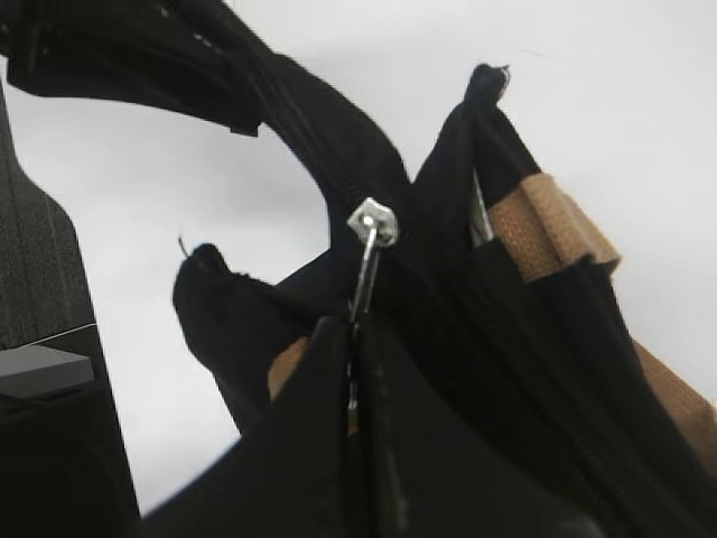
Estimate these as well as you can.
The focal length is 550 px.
Q: What is the depth value of the spot at (x=95, y=222)?
A: 35.3 cm
Q: Now find how far the spot at (x=161, y=444) is from the spot at (x=95, y=222).
A: 14.5 cm
Q: Please compute the straight-line distance between the spot at (x=468, y=475) and the spot at (x=104, y=311).
A: 32.3 cm
Q: What's the length of the vector from the spot at (x=297, y=251) to the spot at (x=33, y=121)?
A: 20.0 cm
Q: The spot at (x=33, y=121) — depth?
A: 36.9 cm
Q: Give me the range from the camera to the spot at (x=468, y=475).
A: 6.6 cm
